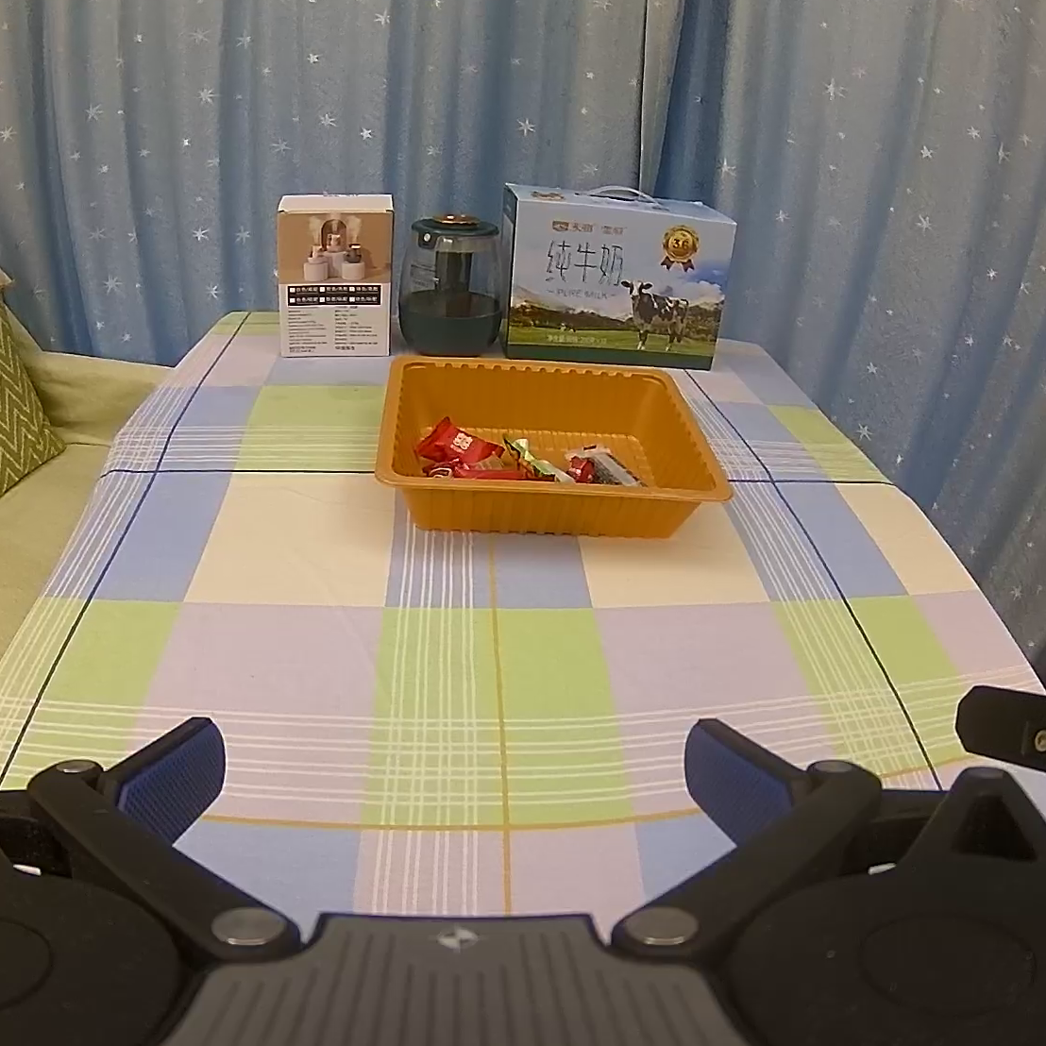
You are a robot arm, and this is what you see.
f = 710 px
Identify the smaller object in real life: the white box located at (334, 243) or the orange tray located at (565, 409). The white box
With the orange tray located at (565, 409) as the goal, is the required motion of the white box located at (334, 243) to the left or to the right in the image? Right
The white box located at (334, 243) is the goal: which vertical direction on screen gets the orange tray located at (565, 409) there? Up
